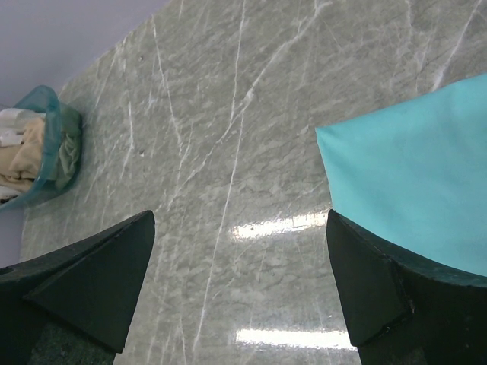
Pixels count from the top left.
is the gripper right of the cloth at x=406, y=163
Reply YES or NO.
Answer: NO
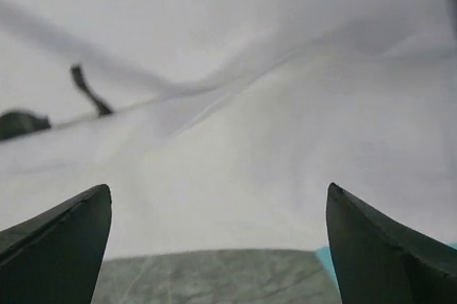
is the gripper right of the white cloth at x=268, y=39
Reply YES or NO.
Answer: NO
